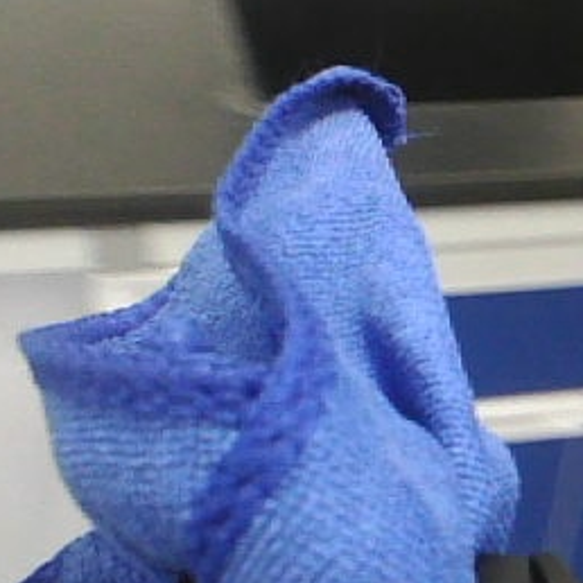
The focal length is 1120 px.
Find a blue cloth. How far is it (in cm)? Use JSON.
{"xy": [267, 432], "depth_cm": 9.8}
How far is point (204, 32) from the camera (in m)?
1.007
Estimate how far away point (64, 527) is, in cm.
130.4
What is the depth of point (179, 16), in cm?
104.2
